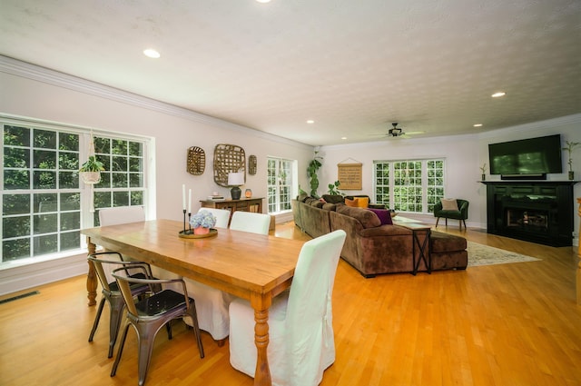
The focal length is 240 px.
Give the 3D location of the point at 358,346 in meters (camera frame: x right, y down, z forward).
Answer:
(0.51, 1.17, 1.83)

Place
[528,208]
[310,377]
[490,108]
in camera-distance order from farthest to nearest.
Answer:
[528,208] > [490,108] > [310,377]

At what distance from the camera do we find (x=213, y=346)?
1841mm

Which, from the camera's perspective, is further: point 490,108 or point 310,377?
point 490,108

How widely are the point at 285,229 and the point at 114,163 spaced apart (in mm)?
3848

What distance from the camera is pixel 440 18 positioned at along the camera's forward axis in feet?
6.25

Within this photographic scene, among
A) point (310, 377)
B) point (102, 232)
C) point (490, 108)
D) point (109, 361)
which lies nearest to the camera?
point (310, 377)

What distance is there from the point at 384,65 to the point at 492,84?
166 cm

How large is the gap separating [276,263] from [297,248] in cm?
34

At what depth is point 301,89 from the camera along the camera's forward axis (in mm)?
3344

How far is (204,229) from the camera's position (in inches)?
83.7

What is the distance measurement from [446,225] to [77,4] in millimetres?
7696

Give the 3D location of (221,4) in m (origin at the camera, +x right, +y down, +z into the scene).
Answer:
(-0.50, -1.37, 1.76)

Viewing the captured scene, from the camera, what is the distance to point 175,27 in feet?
6.62

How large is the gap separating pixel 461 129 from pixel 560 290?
4105 mm

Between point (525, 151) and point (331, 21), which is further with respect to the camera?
point (525, 151)

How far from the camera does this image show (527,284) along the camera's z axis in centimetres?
290

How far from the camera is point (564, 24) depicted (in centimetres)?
197

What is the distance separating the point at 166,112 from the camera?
13.2 ft

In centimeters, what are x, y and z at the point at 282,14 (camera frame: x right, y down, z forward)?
(-6, -137, 186)

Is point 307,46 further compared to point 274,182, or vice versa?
point 274,182

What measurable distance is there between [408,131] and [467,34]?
4.02m

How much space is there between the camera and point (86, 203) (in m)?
3.24
